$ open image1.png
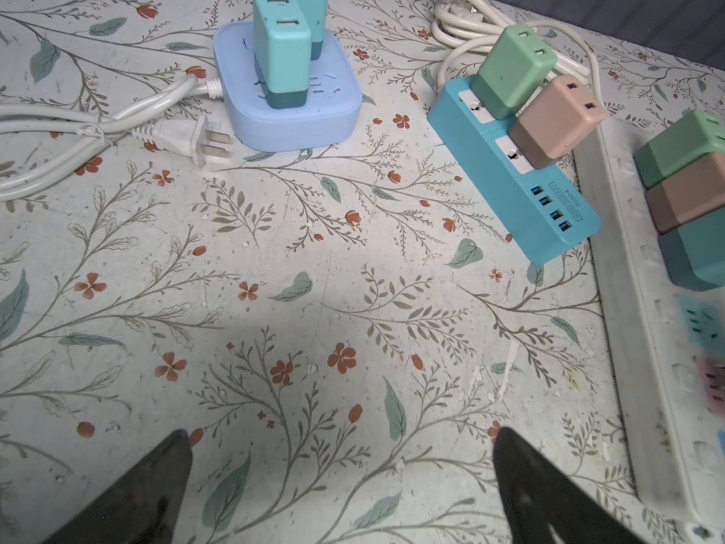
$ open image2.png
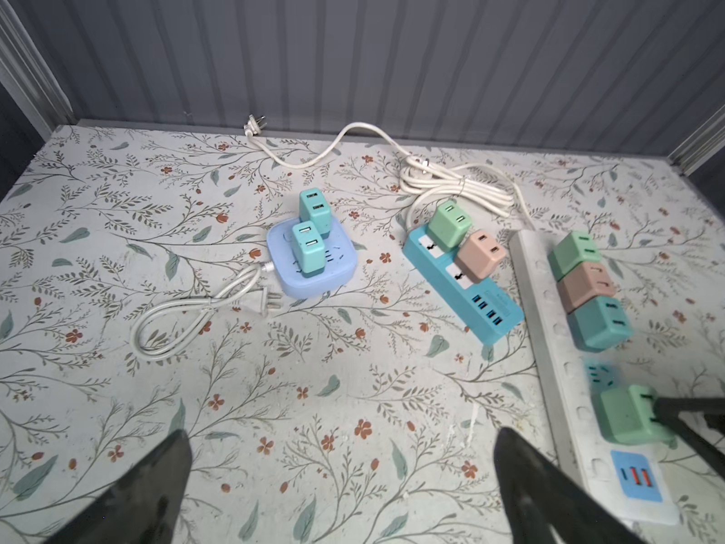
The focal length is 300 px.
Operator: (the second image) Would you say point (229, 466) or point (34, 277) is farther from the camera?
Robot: point (34, 277)
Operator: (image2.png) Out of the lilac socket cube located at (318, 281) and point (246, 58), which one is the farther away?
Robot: point (246, 58)
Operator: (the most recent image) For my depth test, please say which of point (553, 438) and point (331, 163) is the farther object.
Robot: point (331, 163)
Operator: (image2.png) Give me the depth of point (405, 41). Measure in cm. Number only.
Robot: 47.3
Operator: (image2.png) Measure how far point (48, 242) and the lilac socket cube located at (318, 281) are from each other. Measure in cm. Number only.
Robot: 33.7
